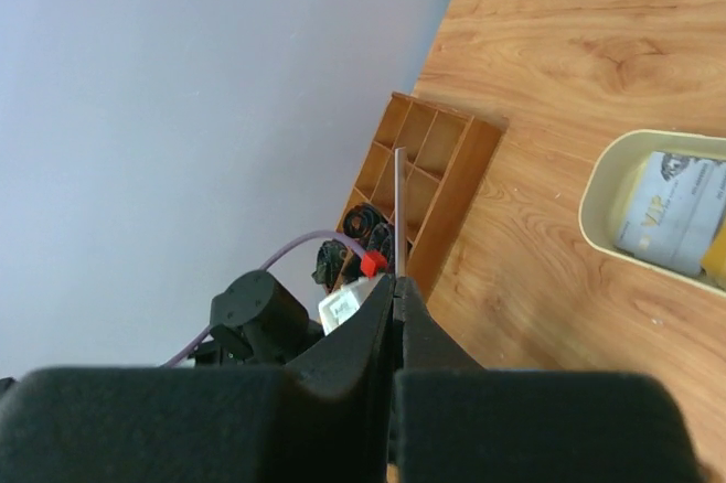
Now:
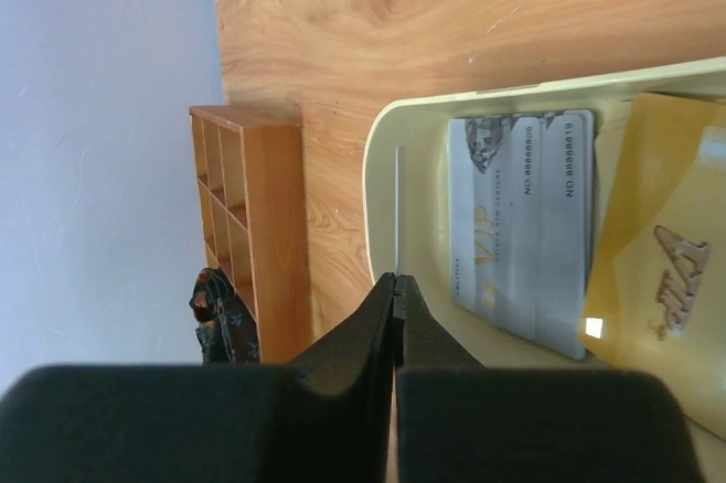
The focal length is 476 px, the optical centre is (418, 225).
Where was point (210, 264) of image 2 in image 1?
[353, 204]
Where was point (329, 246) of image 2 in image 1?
[493, 211]
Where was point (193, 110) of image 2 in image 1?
[399, 95]
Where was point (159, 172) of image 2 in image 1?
[341, 127]
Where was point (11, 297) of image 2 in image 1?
[207, 167]
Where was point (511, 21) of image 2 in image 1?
[708, 116]
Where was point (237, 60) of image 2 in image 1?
[446, 75]
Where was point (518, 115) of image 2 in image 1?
[701, 157]
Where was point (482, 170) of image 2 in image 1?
[667, 179]
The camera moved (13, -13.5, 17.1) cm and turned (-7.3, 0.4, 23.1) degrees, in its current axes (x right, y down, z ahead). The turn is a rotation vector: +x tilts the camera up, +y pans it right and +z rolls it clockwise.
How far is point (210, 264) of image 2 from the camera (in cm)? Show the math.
In image 1: (353, 204)
Lens distortion: small
Corrected for the turn = (353, 204) rotated by (7.3, -0.4, -23.1) degrees = (334, 173)
Disparity in x = 334 - 210 = 124 px
Pixels from centre = 334 - 418 = -84 px
Depth = (focal length * move right - pixels from centre * move ahead) / disparity = (476 * 13 - (-84) * 17.1) / 124 = (6188 - (-1436.4)) / 124 = 7624.4 / 124 = 61.5 cm
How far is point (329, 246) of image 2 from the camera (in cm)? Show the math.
In image 1: (493, 211)
Lens distortion: small
Corrected for the turn = (493, 211) rotated by (7.3, -0.4, -23.1) degrees = (467, 123)
Disparity in x = 467 - 329 = 138 px
Pixels from centre = 467 - 418 = 49 px
Depth = (focal length * move right - pixels from centre * move ahead) / disparity = (476 * 13 - 49 * 17.1) / 138 = (6188 - 837.9) / 138 = 5350.1 / 138 = 38.8 cm
